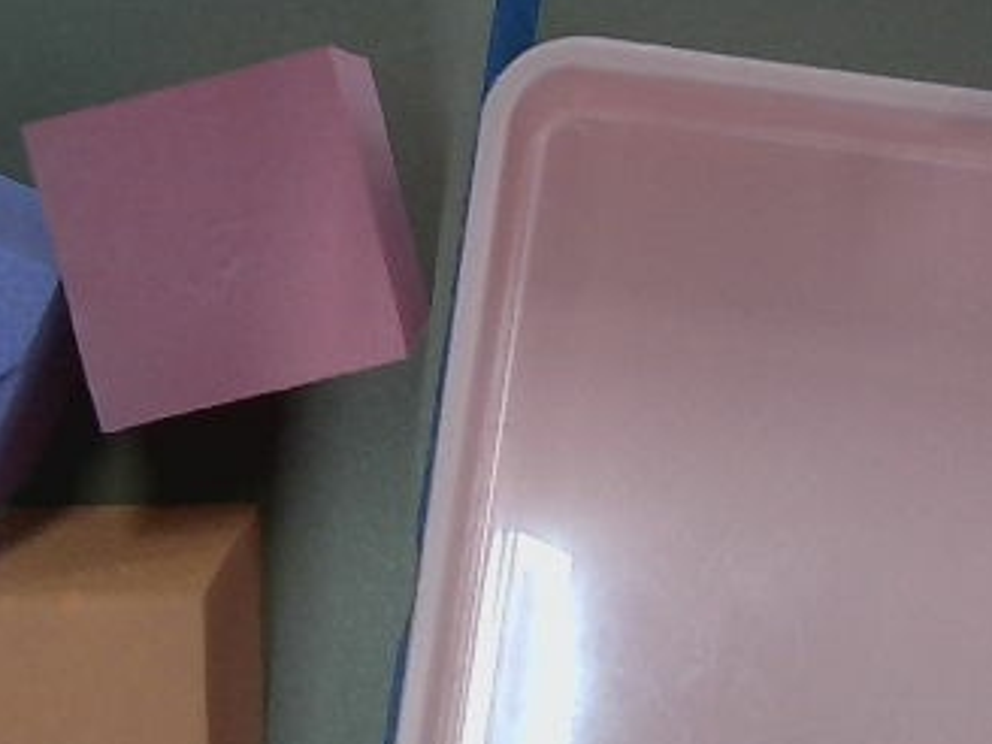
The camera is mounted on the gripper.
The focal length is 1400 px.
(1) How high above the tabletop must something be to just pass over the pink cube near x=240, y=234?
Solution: 58mm.
